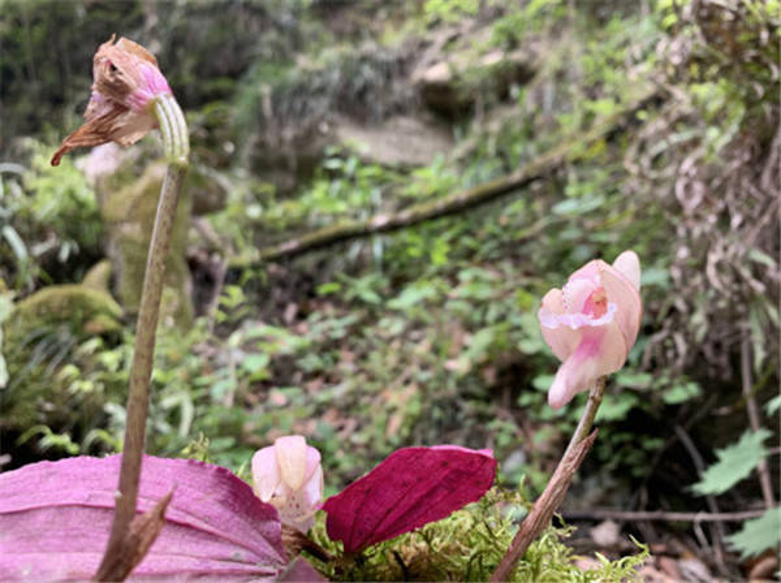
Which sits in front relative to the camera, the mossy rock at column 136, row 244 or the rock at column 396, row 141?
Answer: mossy rock
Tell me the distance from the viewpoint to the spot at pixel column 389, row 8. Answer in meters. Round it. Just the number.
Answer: 2.49
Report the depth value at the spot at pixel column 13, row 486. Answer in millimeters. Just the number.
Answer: 407
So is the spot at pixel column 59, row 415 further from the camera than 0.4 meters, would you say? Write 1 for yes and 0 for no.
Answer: 1
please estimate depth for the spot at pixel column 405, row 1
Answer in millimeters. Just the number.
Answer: 2447
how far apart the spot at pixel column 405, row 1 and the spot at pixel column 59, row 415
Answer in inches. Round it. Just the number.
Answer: 77
